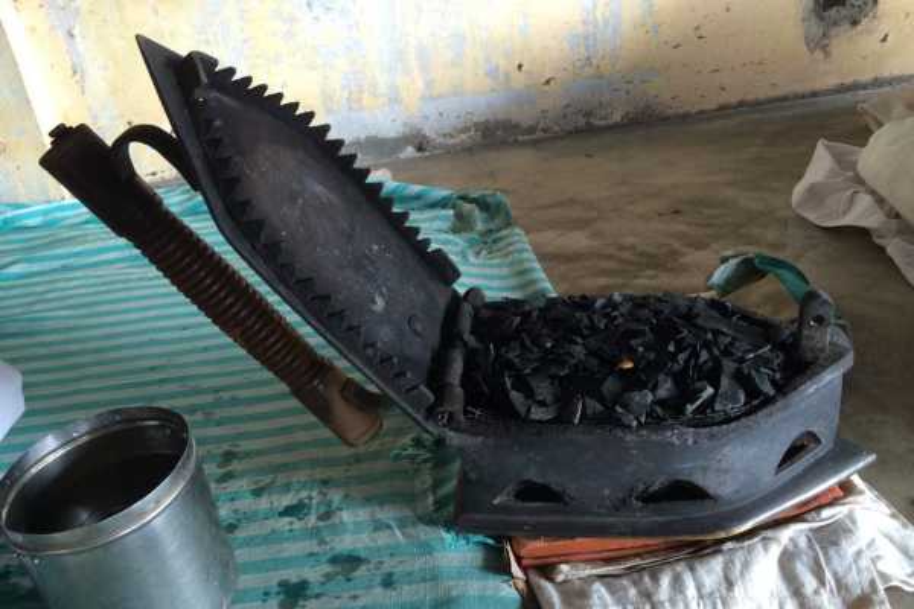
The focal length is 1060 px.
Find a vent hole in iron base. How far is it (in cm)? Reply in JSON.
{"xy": [674, 492], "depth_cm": 51.6}
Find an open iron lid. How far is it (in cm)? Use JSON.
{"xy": [311, 223], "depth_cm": 52.4}
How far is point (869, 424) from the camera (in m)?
0.631
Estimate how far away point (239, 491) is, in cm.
57.3
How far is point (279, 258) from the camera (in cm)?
48.4
